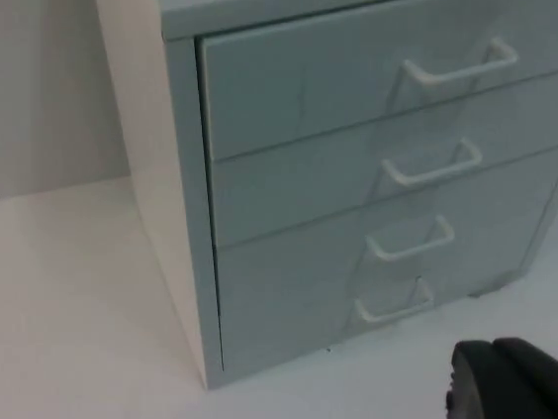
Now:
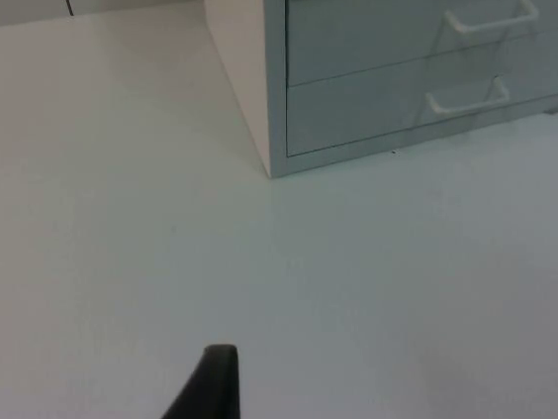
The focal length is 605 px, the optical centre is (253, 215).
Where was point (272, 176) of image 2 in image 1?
[208, 387]
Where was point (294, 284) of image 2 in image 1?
out of view
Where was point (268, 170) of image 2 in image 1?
[204, 379]
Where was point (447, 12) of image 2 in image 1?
[369, 236]
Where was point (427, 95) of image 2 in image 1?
[357, 299]
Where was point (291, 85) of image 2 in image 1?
[223, 311]
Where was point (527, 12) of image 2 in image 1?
[444, 226]
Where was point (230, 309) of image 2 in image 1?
out of view
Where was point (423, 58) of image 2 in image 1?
[350, 273]
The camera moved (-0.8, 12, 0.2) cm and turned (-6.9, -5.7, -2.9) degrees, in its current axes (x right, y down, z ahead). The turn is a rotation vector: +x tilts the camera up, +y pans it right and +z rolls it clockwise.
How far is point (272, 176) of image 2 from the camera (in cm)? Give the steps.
Match in image 1: (208, 387)
Lens distortion: small
With the camera's turn undone = (208, 387) rotated by (6.9, 5.7, 2.9) degrees = (262, 309)
Disparity in y = 309 - 176 = 133 px
Pixels from centre = 309 - 215 = 94 px
Depth = (focal length * move down - pixels from centre * move ahead) / disparity = (605 * 12 - 94 * 0.2) / 133 = (7260 - 18.8) / 133 = 7241.2 / 133 = 54.4 cm
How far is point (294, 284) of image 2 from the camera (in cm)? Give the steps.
Match in image 1: out of view, so can't triangulate
Depth ~ 47.3 cm
